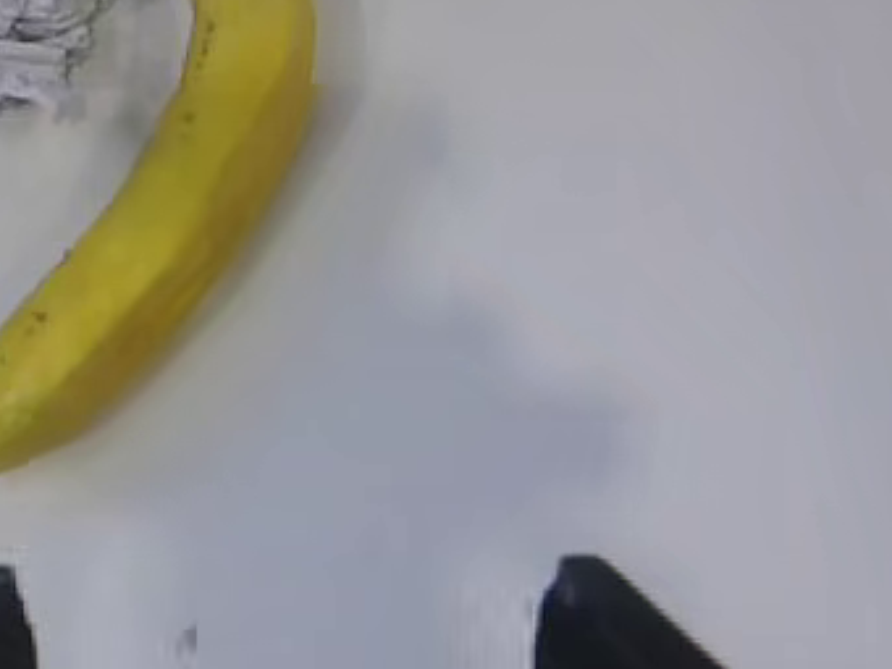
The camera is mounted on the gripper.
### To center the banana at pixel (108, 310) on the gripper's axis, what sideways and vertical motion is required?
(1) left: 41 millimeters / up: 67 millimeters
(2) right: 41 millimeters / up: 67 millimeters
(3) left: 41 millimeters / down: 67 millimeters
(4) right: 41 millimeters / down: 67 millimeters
(3) left: 41 millimeters / down: 67 millimeters

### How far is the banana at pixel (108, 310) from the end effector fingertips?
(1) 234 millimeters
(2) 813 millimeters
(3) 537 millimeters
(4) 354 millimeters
(1) 234 millimeters

